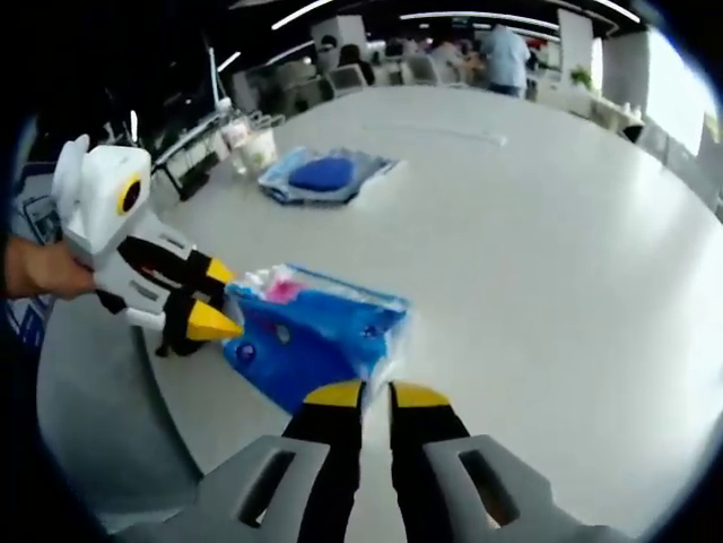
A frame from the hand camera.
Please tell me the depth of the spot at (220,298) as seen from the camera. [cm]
20.0 centimetres.

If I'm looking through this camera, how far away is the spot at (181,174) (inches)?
52.0 inches.

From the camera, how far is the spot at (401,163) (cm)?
27.8 centimetres.

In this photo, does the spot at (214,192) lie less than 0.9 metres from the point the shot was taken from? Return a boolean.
True

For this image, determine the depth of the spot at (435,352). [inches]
5.9 inches.

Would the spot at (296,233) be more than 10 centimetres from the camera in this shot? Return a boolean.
True

